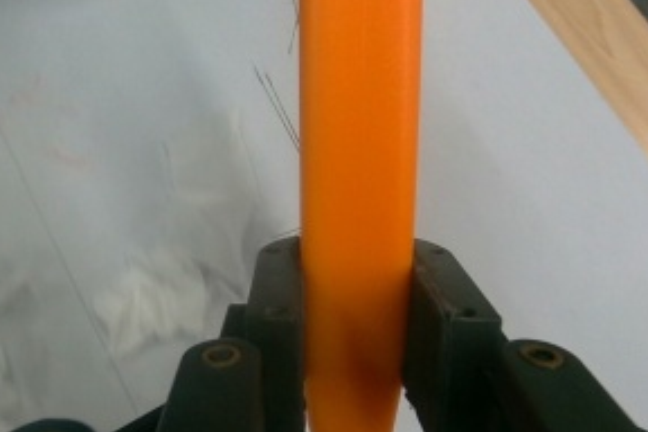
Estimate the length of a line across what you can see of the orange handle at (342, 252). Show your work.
True span ≈ 2.0 cm
Opposite edges: (302, 252), (410, 252)
Apparent span = 410 - 302 = 108 px
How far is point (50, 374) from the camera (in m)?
0.196
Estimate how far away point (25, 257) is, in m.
0.208
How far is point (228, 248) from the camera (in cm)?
22.2
